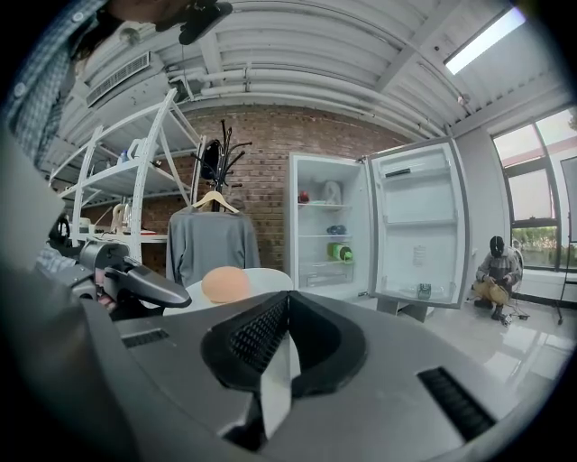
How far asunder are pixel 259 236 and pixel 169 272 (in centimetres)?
77.3

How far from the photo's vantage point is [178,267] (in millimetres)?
585

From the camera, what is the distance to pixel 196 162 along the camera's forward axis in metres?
1.099

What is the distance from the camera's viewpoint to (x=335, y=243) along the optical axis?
0.989 metres

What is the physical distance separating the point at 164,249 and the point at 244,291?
1.430m

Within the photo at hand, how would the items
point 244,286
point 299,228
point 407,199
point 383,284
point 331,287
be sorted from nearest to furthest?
point 244,286
point 407,199
point 383,284
point 331,287
point 299,228

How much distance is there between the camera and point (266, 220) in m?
1.244

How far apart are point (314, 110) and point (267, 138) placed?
733mm

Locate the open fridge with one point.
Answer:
(329, 225)

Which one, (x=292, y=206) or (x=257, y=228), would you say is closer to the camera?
(x=292, y=206)

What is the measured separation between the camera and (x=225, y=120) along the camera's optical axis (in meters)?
1.226

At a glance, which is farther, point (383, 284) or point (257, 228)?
point (257, 228)

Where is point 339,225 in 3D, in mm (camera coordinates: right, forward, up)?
(401, 1069, 17)

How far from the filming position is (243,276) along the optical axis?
159mm

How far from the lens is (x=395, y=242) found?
1.935 ft

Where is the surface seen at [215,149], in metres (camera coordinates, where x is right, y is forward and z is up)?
(-0.527, 0.819, 0.549)

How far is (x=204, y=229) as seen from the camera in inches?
25.97

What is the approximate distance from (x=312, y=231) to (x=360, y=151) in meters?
1.171
